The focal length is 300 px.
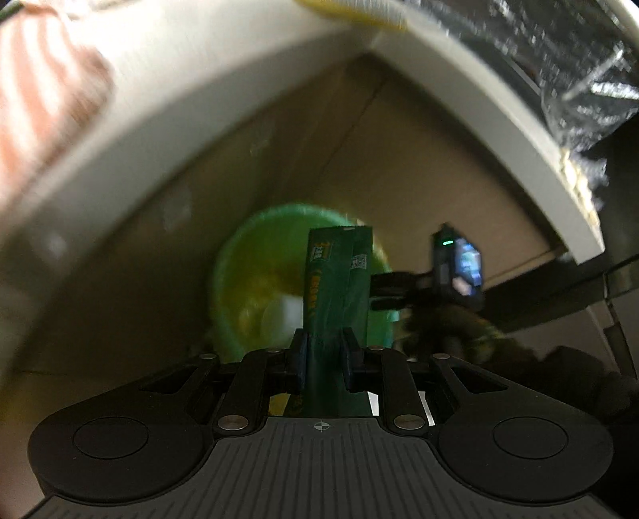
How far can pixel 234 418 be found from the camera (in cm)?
6.2

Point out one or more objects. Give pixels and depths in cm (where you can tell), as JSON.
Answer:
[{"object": "green packet", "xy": [339, 279]}, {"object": "white cup", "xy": [285, 315]}, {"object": "yellow-rimmed disc", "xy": [360, 11], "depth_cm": 18.4}, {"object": "small lit screen", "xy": [465, 265]}]

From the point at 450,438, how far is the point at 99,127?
0.13 metres

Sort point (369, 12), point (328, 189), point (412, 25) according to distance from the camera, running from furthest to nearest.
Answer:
1. point (328, 189)
2. point (412, 25)
3. point (369, 12)

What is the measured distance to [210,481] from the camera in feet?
0.14

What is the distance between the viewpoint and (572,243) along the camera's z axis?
35.2 centimetres

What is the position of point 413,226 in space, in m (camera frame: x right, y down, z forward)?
(0.162, -0.064, 0.494)

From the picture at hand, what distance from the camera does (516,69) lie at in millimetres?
331

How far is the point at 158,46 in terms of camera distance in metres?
0.10

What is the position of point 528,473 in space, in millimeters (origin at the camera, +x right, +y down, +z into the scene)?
(41, 41, 37)

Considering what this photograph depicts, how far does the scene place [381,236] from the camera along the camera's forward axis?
545mm

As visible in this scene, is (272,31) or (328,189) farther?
(328,189)

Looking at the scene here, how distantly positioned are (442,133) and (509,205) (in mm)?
148

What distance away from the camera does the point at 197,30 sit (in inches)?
4.23

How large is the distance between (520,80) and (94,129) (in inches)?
21.92

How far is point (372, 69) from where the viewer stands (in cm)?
32.6

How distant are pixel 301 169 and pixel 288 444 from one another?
0.50 m

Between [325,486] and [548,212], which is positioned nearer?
[325,486]
